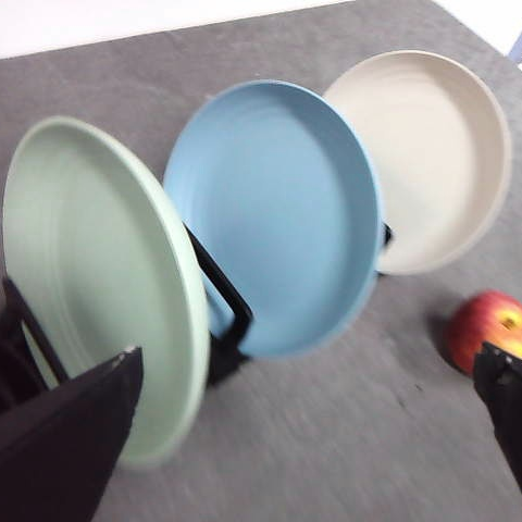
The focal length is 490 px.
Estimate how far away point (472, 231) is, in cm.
42.7
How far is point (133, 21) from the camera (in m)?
0.63
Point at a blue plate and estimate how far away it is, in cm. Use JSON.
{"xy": [271, 179], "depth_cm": 38.1}
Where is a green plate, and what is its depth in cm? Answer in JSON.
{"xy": [101, 263], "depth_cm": 31.6}
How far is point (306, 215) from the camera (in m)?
0.37
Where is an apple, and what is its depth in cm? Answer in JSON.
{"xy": [493, 318], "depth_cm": 42.3}
